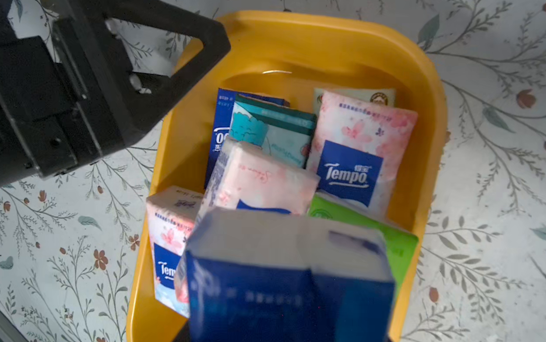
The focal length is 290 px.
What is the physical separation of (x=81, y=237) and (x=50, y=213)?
4.8 centimetres

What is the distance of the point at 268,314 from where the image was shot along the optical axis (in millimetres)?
72

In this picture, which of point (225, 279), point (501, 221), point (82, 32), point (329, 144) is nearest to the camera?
point (225, 279)

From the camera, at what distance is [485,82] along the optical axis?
0.612 ft

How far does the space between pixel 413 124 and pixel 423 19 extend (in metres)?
0.095

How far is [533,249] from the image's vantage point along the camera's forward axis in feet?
0.597

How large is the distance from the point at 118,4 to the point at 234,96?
8.7 centimetres

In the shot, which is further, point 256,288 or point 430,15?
point 430,15

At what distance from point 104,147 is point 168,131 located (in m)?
0.073

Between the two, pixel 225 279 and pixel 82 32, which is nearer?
pixel 225 279

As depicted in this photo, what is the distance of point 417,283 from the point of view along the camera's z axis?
20.5 centimetres

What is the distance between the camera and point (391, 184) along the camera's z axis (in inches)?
6.15

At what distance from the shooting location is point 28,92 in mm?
112

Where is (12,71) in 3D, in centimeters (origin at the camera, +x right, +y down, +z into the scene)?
(-9.4, -3.4, 10.9)

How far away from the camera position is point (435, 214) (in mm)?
200

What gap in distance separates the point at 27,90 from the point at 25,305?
1.067ft

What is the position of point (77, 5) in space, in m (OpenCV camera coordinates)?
(-0.069, -0.055, 0.105)

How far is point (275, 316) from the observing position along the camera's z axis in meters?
0.072

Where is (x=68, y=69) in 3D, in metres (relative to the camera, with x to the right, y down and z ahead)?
(-0.076, -0.036, 0.112)

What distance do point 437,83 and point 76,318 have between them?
370mm

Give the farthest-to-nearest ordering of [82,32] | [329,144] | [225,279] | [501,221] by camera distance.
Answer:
1. [501,221]
2. [329,144]
3. [82,32]
4. [225,279]

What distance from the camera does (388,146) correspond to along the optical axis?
0.153 meters

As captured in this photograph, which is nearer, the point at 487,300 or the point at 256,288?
the point at 256,288
